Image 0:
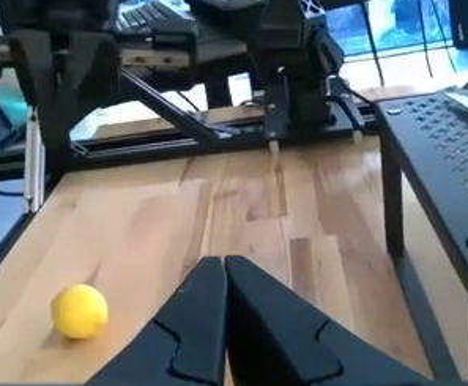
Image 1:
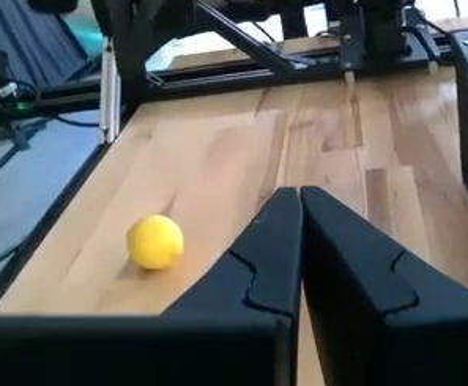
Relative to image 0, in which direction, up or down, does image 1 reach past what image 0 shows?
down
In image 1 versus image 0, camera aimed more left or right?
left
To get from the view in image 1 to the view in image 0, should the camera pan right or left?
right
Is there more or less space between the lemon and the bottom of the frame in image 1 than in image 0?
more
